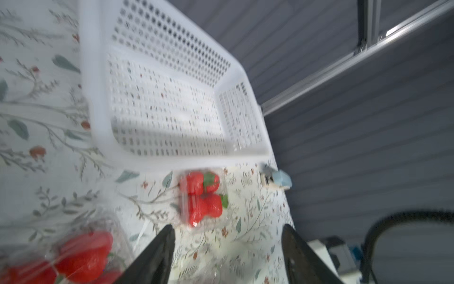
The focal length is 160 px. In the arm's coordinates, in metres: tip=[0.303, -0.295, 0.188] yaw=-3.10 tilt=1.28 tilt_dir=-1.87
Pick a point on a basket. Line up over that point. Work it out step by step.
Basket: at (165, 109)
Spot straight below the gripper: (116, 253)
Offset right in the picture ≈ -0.001 m
Offset up in the picture ≈ 0.224 m
Picture right, in the arm's axes = (cos(yaw), sin(yaw)) = (cos(-3.10), sin(-3.10)) = (-0.999, -0.042)
Picture up, in the arm's axes = (-sin(yaw), cos(yaw)) = (0.042, -0.999)
Move = offset right * picture right + offset up * picture up = -0.001 * (-0.999, -0.042) + 0.224 * (0.042, -0.999) = (0.010, -0.224) m
Goal = tip + move = (0.303, -0.295) + (0.010, -0.224) = (0.313, -0.519) m
Distance to move = sqrt(0.010^2 + (-0.224)^2) = 0.224 m
Already lined up (within 0.02 m)? 0.224 >= 0.02, so no
